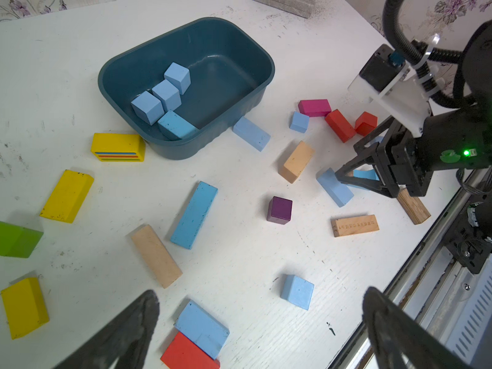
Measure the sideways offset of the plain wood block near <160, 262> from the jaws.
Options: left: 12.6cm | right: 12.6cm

left: 12.6cm

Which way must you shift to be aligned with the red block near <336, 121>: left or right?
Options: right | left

right

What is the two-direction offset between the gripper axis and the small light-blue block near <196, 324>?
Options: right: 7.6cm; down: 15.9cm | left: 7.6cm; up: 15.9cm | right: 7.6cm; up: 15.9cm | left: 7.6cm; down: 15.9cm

left: 7.6cm; down: 15.9cm

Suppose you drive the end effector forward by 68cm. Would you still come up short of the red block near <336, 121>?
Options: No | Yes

No

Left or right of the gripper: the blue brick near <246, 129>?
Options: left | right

left

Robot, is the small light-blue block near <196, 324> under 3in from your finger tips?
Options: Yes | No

No

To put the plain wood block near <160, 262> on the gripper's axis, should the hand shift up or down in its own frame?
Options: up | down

down

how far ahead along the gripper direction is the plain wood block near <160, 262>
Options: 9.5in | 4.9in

4.9in

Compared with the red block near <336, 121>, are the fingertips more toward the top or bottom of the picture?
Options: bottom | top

bottom

